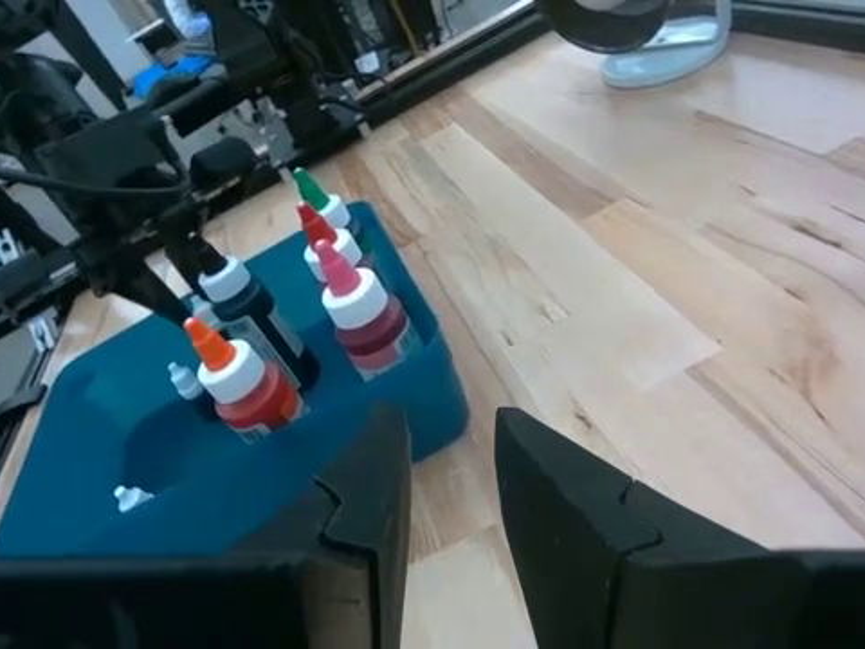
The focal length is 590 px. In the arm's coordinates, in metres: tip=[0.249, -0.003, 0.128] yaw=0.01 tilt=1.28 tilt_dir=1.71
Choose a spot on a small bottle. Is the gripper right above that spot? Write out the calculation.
Small bottle: at (377, 334)
Going straight down, the gripper lands: below the image
Gap right in the image ≈ -0.048 m
Gap up in the image ≈ 0.125 m
Image right, in the arm's axes = (cos(yaw), sin(yaw)) = (cos(0.01), sin(0.01)) = (1.000, 0.010)
Image up, in the arm's axes = (-sin(yaw), cos(yaw)) = (-0.010, 1.000)
Move = gap right × image right + gap up × image up = -0.048 × (1.000, 0.010) + 0.125 × (-0.010, 1.000) = (-0.049, 0.125) m
Goal = tip + move = (0.249, -0.003) + (-0.049, 0.125) = (0.200, 0.122) m
Length of the move = √((-0.049)² + 0.125²) = 0.134 m
Lined up (within 0.02 m)? 0.134 ≥ 0.02, so no
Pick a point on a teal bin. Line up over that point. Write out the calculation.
Teal bin: at (119, 435)
Going straight down, the gripper lands: below the image
Gap right in the image ≈ -0.284 m
Gap up in the image ≈ 0.204 m
Image right, in the arm's axes = (cos(yaw), sin(yaw)) = (cos(0.01), sin(0.01)) = (1.000, 0.010)
Image up, in the arm's axes = (-sin(yaw), cos(yaw)) = (-0.010, 1.000)
Move = gap right × image right + gap up × image up = -0.284 × (1.000, 0.010) + 0.204 × (-0.010, 1.000) = (-0.286, 0.201) m
Goal = tip + move = (0.249, -0.003) + (-0.286, 0.201) = (-0.037, 0.198) m
Length of the move = √((-0.286)² + 0.201²) = 0.350 m
Lined up already (within 0.02 m)? 0.350 ≥ 0.02, so no
